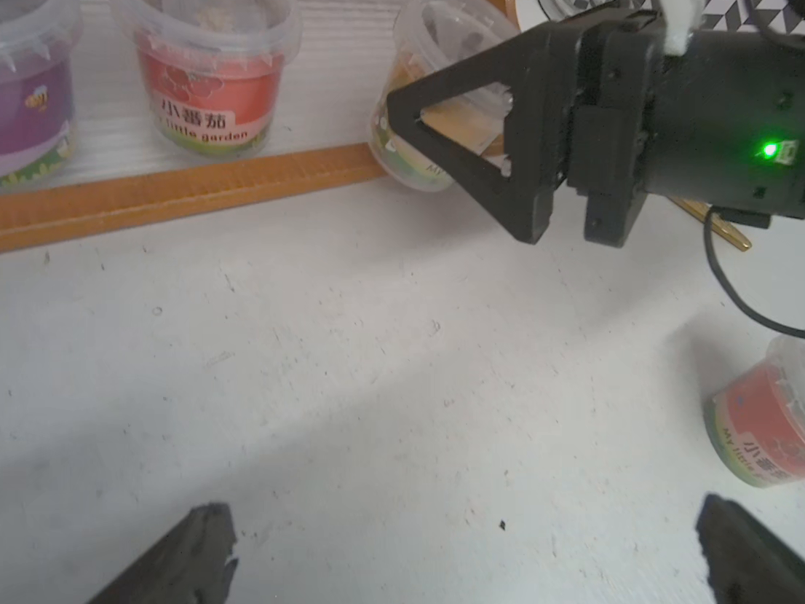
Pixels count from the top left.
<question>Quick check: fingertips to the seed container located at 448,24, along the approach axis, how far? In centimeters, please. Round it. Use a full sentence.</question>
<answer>The seed container located at 448,24 lies ahead of the gripper tips, along the gripper axis, by 18 centimeters.</answer>
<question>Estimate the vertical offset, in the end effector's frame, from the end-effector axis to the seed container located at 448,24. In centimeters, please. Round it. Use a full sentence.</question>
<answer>In the end effector's frame, the vertical correction needed to align with the seed container located at 448,24 is 7 centimeters up.</answer>
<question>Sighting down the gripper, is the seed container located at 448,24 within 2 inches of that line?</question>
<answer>No</answer>
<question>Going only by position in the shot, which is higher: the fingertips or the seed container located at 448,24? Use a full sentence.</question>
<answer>The seed container located at 448,24 is higher in the shot.</answer>
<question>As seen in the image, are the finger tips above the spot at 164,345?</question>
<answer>No.</answer>
